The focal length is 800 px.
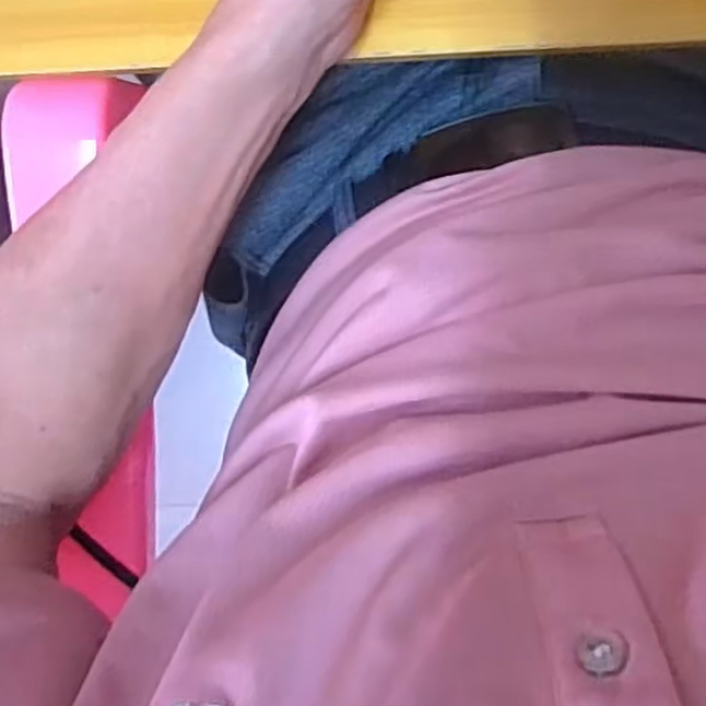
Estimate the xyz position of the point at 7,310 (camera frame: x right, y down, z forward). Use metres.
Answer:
(-0.129, -0.017, 0.295)

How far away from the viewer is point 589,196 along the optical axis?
0.29m

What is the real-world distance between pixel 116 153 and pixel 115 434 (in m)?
0.11

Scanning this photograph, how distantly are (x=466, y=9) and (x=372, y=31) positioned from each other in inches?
1.60

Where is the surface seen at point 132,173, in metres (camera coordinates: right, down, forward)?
(-0.081, -0.067, 0.284)

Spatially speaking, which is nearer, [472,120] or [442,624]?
[442,624]

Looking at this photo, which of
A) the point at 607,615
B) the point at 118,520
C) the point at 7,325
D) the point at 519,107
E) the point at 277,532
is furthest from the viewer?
the point at 118,520

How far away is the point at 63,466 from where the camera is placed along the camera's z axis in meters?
0.32

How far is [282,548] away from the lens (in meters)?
0.26

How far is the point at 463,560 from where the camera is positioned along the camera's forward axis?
237mm

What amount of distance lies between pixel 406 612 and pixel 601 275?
0.417ft

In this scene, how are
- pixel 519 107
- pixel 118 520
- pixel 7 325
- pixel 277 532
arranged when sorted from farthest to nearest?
pixel 118 520 → pixel 519 107 → pixel 7 325 → pixel 277 532

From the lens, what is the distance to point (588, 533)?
24.2cm

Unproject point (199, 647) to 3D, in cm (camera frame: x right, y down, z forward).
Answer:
(-4.2, 7.6, 23.6)

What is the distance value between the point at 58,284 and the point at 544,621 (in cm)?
19.5

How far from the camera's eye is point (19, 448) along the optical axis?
30.1 centimetres

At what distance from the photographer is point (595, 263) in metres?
0.28

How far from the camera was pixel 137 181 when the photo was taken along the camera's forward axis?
285mm

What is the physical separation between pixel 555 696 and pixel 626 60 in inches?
10.02

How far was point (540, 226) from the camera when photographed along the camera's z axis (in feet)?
0.95

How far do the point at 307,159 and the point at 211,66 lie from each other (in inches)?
3.92

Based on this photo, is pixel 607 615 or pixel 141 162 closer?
pixel 607 615

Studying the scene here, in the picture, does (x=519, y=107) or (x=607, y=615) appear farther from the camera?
(x=519, y=107)
